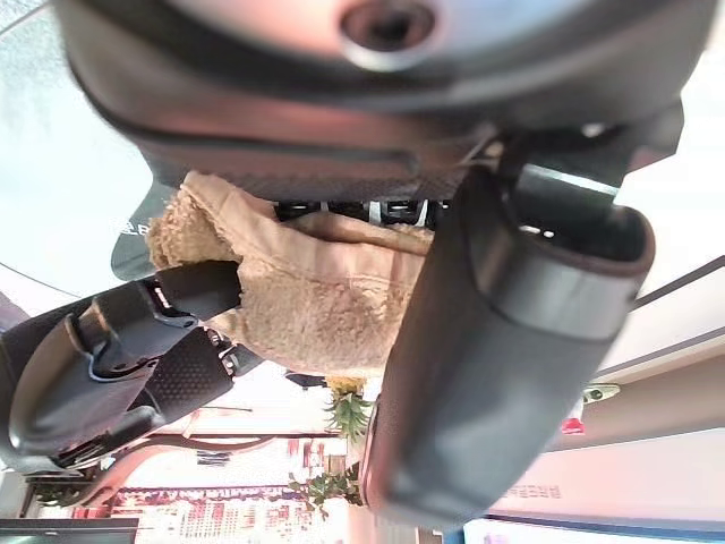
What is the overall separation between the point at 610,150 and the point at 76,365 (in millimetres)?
179

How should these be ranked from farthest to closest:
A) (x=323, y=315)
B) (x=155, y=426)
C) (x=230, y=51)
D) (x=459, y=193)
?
(x=155, y=426)
(x=323, y=315)
(x=459, y=193)
(x=230, y=51)

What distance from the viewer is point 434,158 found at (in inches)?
2.37

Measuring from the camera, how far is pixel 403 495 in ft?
0.291

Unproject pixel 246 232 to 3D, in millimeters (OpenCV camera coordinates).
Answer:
(-45, -19, 115)

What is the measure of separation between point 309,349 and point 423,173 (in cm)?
8.0

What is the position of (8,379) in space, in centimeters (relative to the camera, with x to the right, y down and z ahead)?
(-16.7, 4.0, 15.2)

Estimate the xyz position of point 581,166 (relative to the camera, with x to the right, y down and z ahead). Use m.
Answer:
(0.032, -0.020, 0.054)

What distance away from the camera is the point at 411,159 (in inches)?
2.34

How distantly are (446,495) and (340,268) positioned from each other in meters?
0.069

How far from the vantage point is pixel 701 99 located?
315 mm

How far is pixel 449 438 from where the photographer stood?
0.075 metres

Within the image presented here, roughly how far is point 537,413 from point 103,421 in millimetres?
192

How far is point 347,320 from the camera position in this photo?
11.5 centimetres

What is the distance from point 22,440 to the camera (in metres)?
0.152

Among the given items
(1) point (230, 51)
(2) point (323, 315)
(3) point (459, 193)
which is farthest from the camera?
(2) point (323, 315)

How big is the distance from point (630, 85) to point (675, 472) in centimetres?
164.1

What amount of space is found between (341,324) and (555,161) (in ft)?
0.264

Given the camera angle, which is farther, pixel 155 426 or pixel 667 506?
pixel 667 506

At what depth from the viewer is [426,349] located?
73 millimetres

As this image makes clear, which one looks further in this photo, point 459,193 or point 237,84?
point 459,193

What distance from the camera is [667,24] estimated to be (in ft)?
0.122

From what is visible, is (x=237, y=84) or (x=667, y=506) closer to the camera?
(x=237, y=84)
